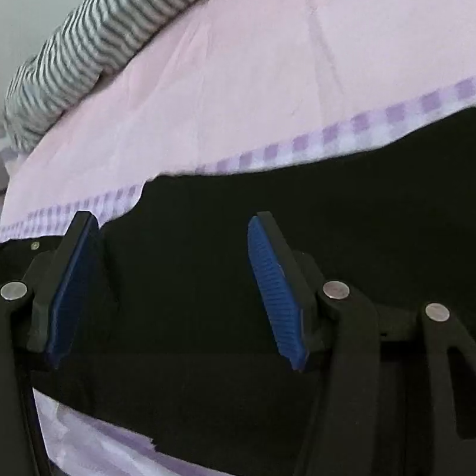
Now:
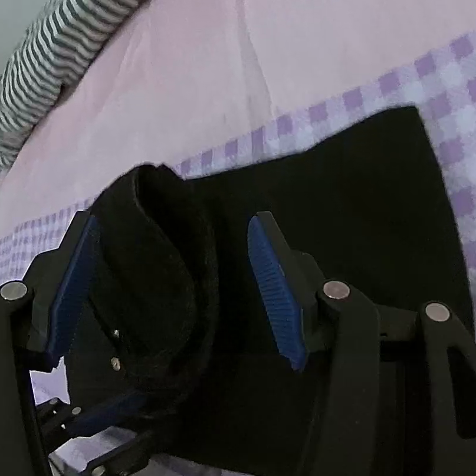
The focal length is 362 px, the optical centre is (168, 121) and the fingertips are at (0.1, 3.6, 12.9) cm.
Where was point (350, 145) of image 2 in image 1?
[426, 143]
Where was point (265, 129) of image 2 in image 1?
[339, 126]
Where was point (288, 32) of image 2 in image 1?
[364, 35]
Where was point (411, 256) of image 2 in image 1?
out of view
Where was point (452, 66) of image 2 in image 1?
out of view
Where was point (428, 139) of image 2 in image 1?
out of view
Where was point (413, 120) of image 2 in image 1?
out of view
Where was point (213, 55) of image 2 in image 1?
[281, 51]
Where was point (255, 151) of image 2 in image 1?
[327, 147]
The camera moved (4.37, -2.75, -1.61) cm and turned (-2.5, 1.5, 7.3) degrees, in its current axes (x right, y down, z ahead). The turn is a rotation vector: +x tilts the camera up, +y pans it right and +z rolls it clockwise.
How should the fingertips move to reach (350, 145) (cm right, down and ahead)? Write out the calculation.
In image 1: (426, 143)
Lens distortion: too large to triangulate
Estimated depth ≈ 17.3 cm
Right of the camera ≈ 9.5 cm
Down from the camera ≈ 1.2 cm
From the fingertips = (right, down, depth) - fingertips = (9.5, 1.2, 17.3) - (0.1, 3.6, 12.9) = (9.4, -2.4, 4.4) cm
Between the fingers? no
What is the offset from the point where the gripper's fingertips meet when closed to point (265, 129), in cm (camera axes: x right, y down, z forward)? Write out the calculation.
In image 1: (339, 126)
Lens distortion: too large to triangulate
Estimated depth ≈ 25.3 cm
Right of the camera ≈ 7.0 cm
Down from the camera ≈ 0.6 cm
From the fingertips = (right, down, depth) - fingertips = (7.0, 0.6, 25.3) - (0.1, 3.6, 12.9) = (6.9, -3.0, 12.4) cm
Between the fingers? no
